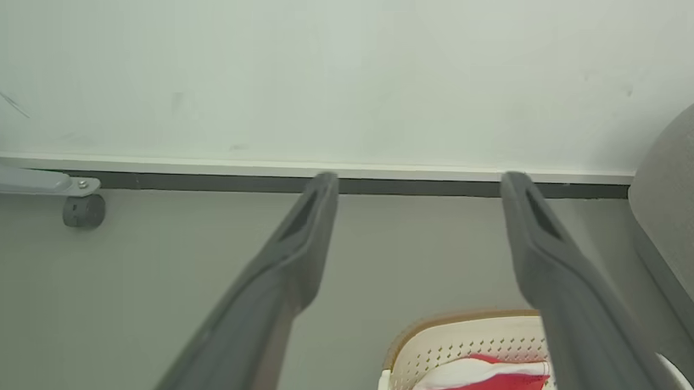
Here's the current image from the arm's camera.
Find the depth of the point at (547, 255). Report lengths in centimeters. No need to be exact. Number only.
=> 8
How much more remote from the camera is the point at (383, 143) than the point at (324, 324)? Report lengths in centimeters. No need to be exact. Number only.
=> 12
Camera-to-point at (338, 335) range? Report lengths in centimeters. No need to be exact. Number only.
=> 60
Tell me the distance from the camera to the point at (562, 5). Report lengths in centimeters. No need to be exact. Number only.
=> 56
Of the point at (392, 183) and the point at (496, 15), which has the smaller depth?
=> point at (496, 15)
